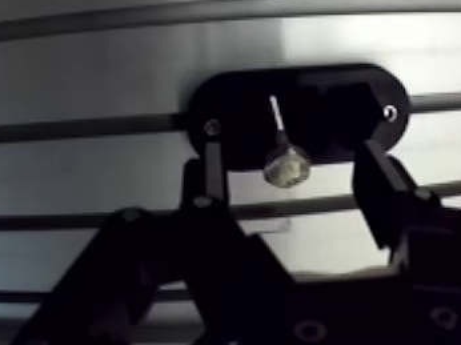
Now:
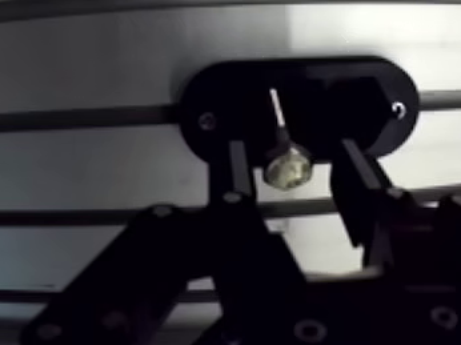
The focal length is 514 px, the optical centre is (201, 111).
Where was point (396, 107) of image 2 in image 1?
[388, 110]
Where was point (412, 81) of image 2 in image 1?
[402, 86]
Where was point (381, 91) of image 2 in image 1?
[373, 95]
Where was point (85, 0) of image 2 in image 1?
[92, 18]
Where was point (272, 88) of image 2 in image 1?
[272, 96]
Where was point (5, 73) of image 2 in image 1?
[19, 88]
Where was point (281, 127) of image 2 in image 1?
[280, 130]
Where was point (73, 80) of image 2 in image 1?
[83, 93]
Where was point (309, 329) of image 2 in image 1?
on the gripper
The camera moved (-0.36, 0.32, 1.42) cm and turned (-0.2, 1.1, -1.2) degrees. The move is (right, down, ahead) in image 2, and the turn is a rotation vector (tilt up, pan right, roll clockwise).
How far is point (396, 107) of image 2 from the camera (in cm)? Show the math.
Same point in image 1: (388, 110)
Lens distortion: too large to triangulate
Estimated depth ≈ 20.9 cm
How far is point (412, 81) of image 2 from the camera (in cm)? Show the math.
Same point in image 1: (402, 86)
Lens distortion: too large to triangulate
Estimated depth ≈ 20.8 cm
